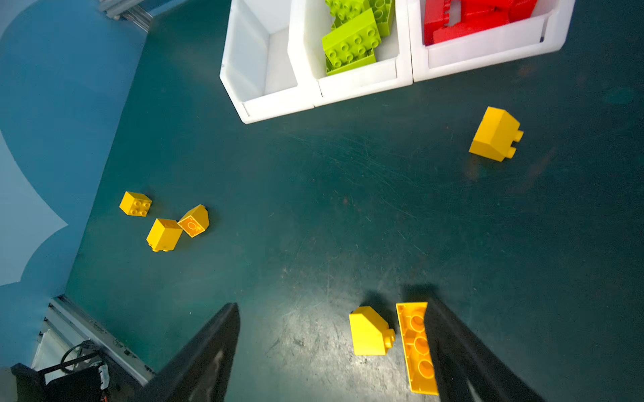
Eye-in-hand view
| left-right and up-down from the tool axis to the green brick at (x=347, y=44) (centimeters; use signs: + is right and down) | [2, -12] |
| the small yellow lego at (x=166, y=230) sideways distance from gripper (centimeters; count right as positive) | -26 |
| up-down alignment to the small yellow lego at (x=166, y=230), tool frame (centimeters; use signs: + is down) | 13 |
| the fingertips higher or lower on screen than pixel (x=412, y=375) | higher |
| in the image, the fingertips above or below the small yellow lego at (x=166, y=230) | below |
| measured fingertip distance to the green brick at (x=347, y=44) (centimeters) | 28 |
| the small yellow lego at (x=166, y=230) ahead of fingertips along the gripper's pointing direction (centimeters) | 24 |
